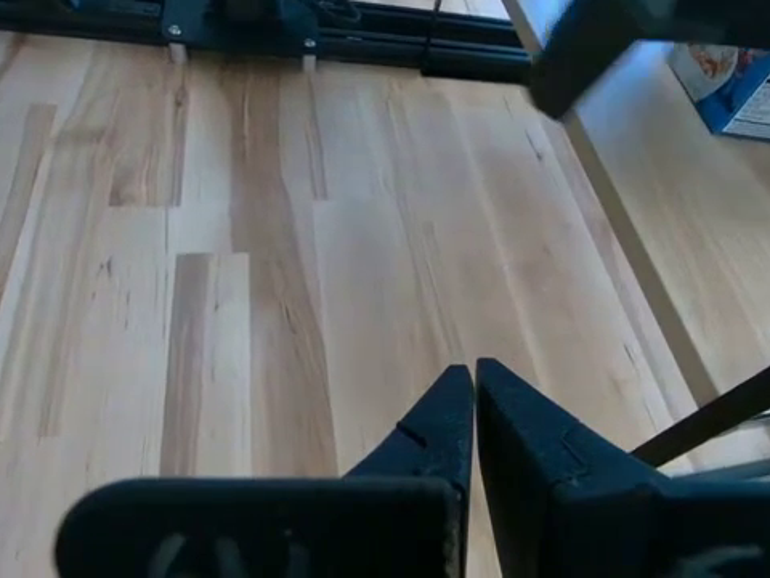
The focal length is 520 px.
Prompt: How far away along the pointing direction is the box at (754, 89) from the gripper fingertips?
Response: 17.4 centimetres

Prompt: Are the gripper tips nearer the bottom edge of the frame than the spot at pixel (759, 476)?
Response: No

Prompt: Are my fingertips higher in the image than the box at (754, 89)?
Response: No

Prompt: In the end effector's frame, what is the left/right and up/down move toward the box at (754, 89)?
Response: Right by 14.9 centimetres; up by 5.8 centimetres

